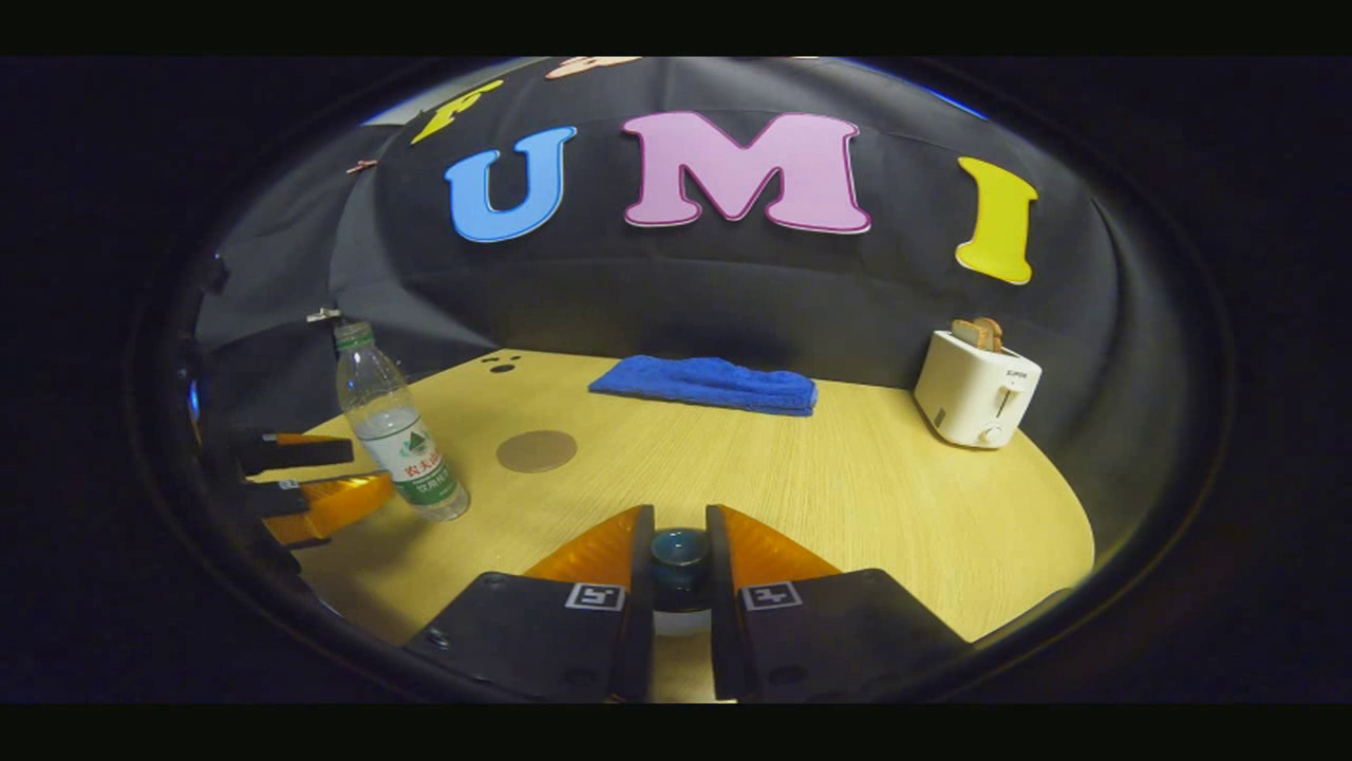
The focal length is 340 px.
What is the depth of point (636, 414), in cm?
51.5
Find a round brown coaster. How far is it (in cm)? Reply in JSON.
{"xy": [538, 451], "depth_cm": 41.4}
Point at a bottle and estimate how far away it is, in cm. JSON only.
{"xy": [400, 422], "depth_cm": 20.9}
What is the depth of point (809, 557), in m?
0.091
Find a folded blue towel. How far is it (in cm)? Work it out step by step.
Location: (706, 383)
Opposite edges: (609, 369), (817, 395)
Apparent size = sqrt((817 - 609)^2 + (395 - 369)^2) = 210 px
Real size ≈ 39.4 cm
Depth = focal length * real size / apparent size = 340 * 39.4 / 210 = 63.8 cm
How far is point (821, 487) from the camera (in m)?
0.345
